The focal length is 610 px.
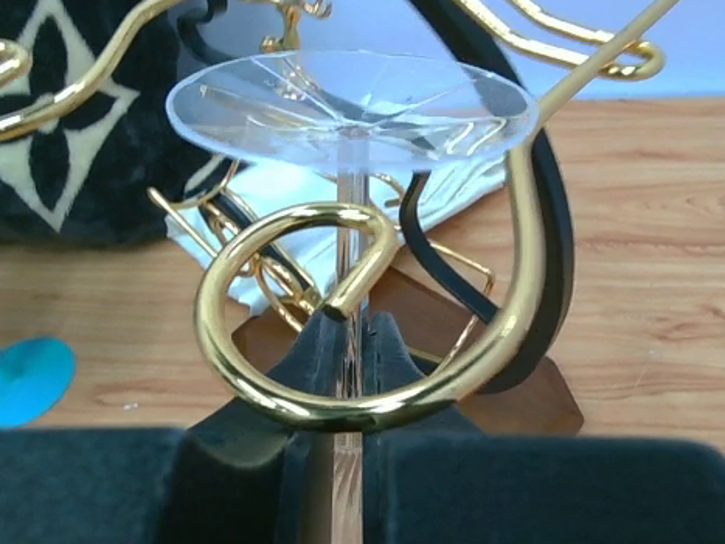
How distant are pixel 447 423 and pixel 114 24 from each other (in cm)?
46.6

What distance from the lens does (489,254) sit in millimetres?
453

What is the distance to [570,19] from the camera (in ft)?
1.825

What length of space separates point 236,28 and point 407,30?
173mm

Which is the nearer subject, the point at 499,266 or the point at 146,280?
the point at 499,266

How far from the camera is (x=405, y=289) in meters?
0.421

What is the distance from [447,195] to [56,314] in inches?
12.24

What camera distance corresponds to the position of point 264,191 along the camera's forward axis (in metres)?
0.503

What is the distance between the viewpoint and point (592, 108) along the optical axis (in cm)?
56.7

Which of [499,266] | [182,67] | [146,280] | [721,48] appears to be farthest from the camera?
[721,48]

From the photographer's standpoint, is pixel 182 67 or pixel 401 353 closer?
pixel 401 353

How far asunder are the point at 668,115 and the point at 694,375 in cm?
28.8

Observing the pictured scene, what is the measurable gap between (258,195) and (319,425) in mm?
433

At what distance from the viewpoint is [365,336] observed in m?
0.126

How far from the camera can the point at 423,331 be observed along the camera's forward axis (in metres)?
0.400

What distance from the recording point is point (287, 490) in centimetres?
5.3

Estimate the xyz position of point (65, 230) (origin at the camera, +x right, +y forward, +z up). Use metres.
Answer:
(-0.224, 0.461, 0.031)

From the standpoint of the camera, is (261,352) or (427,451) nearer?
(427,451)

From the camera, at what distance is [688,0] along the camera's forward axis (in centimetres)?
52.7

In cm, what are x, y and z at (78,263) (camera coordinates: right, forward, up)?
(-23.3, 50.1, 0.7)

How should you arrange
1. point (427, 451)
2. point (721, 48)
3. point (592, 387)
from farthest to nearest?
point (721, 48) > point (592, 387) > point (427, 451)

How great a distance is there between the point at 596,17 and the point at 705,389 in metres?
0.366

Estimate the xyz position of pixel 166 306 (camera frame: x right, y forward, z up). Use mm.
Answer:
(-146, 456, -26)
